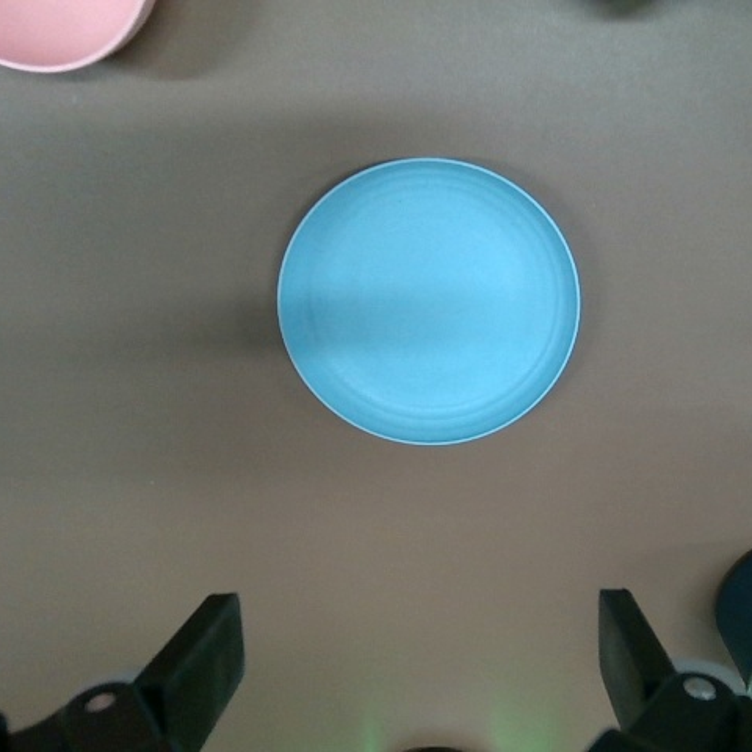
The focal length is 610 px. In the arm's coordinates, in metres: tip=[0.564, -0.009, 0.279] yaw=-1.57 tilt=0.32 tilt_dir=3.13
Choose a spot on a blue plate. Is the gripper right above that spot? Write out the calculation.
Blue plate: at (430, 296)
Going straight down, the gripper lands at: (444, 295)
Offset right in the image ~ -0.010 m
Offset up in the image ~ -0.001 m
Image right, in the arm's axes = (cos(yaw), sin(yaw)) = (cos(-1.57), sin(-1.57)) = (0.001, -1.000)
Image up, in the arm's axes = (-sin(yaw), cos(yaw)) = (1.000, 0.001)
Move = offset right * image right + offset up * image up = -0.010 * (0.001, -1.000) + (-0.001) * (1.000, 0.001) = (-0.001, 0.010) m
Goal = tip + move = (0.564, -0.009) + (-0.001, 0.010) = (0.563, 0.001) m
Distance to move = sqrt((-0.001)**2 + 0.010**2) = 0.010 m
Lined up (within 0.02 m)? 0.010 < 0.02, so yes
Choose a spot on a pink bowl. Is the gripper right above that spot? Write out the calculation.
Pink bowl: at (28, 35)
Going straight down, the gripper lands at: (444, 295)
Offset right in the image ~ -0.222 m
Offset up in the image ~ 0.156 m
Image right, in the arm's axes = (cos(yaw), sin(yaw)) = (cos(-1.57), sin(-1.57)) = (0.001, -1.000)
Image up, in the arm's axes = (-sin(yaw), cos(yaw)) = (1.000, 0.001)
Move = offset right * image right + offset up * image up = -0.222 * (0.001, -1.000) + 0.156 * (1.000, 0.001) = (0.156, 0.222) m
Goal = tip + move = (0.564, -0.009) + (0.156, 0.222) = (0.720, 0.213) m
Distance to move = sqrt(0.156**2 + 0.222**2) = 0.271 m
Lined up (within 0.02 m)? 0.271 >= 0.02, so no
